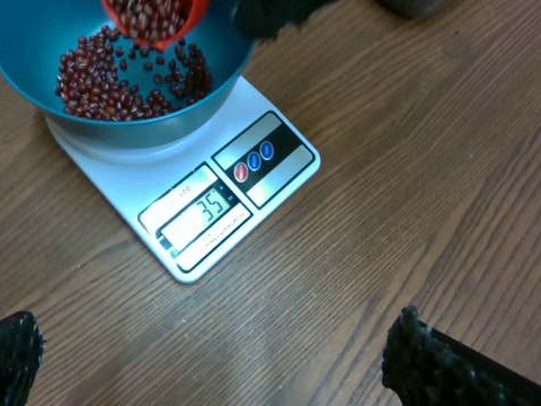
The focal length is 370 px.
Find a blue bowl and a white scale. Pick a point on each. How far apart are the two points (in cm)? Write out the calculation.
Blue bowl: at (34, 27), depth ≈ 25.7 cm
White scale: at (194, 190), depth ≈ 27.5 cm
Offset across the image ≈ 16.0 cm
Depth offset = 27.5 − 25.7 = 1.8 cm
Straight-line distance = √(offset across the image² + depth offset²) = √(16.0² + 1.8²) = 16.1 cm
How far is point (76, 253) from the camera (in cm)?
27.3
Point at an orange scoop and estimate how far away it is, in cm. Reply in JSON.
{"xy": [192, 20], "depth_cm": 20.4}
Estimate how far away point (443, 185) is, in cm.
31.3
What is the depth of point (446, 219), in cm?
30.2
